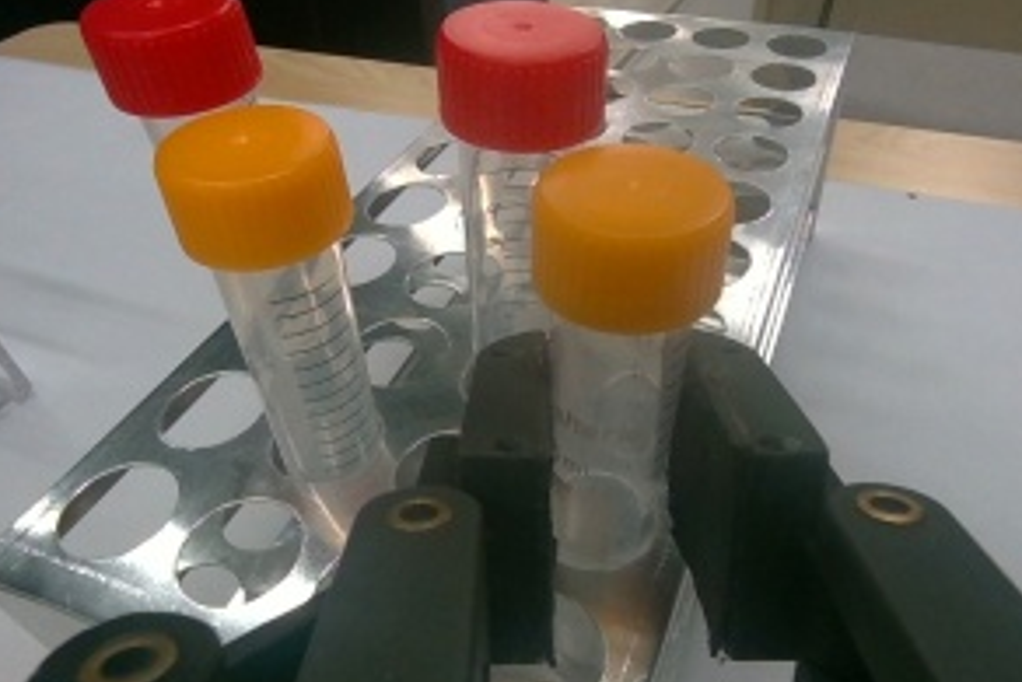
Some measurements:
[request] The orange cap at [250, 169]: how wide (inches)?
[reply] approximately 0.8 inches
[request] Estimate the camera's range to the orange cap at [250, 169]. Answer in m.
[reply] approximately 0.084 metres
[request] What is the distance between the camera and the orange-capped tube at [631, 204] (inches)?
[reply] approximately 2.7 inches
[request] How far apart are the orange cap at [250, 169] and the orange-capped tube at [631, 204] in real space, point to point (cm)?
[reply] approximately 4.5 centimetres
